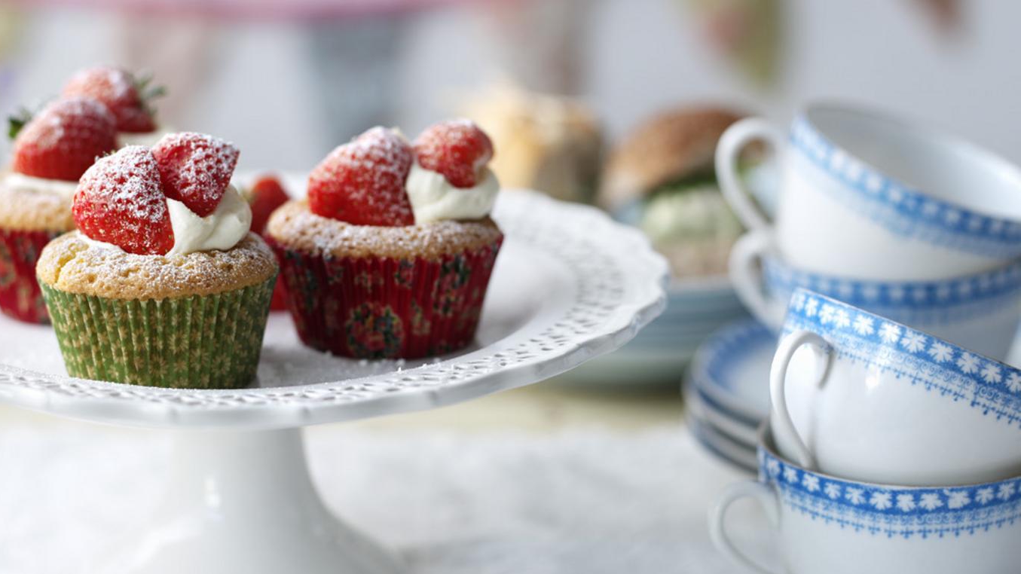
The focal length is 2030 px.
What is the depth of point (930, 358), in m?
0.560
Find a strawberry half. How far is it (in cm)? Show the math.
Location: (364, 181)
Edge pixels: (310, 208), (412, 157)
Apparent span = √((412 − 310)² + (208 − 157)²) = 114 px
Real span ≈ 3.5 cm
Depth = focal length × real span / apparent span = 2030 × 3.5 / 114 = 62.3 cm
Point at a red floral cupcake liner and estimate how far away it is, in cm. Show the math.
Location: (387, 300)
Edge pixels: (288, 300), (484, 300)
Apparent span = 484 − 288 = 196 px
Real span ≈ 6.1 cm
Depth = focal length × real span / apparent span = 2030 × 6.1 / 196 = 63.2 cm
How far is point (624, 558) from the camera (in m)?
0.671
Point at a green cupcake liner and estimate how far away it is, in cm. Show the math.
Location: (164, 337)
Edge pixels: (56, 334), (263, 337)
Apparent span = √((263 − 56)² + (337 − 334)²) = 207 px
Real span ≈ 6.1 cm
Depth = focal length × real span / apparent span = 2030 × 6.1 / 207 = 59.8 cm
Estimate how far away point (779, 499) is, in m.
0.602
